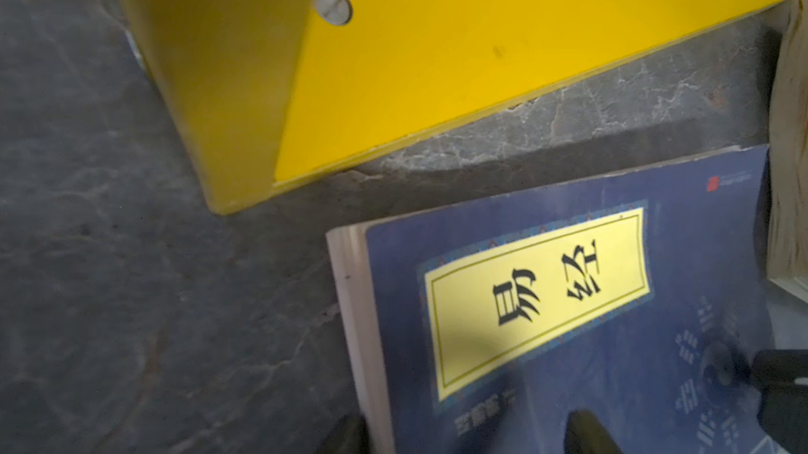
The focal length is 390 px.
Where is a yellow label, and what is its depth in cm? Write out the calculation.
Pixel: (558, 330)
Edge pixels: (509, 243), (557, 336)
Apparent span = sqrt((557 - 509)**2 + (336 - 243)**2) = 105 px
Actual span ~ 3.2 cm
Distance from the camera = focal length * actual span / apparent span = 390 * 3.2 / 105 = 11.9 cm
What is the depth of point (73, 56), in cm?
8.5
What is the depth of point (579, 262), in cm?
12.7
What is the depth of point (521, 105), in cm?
14.4
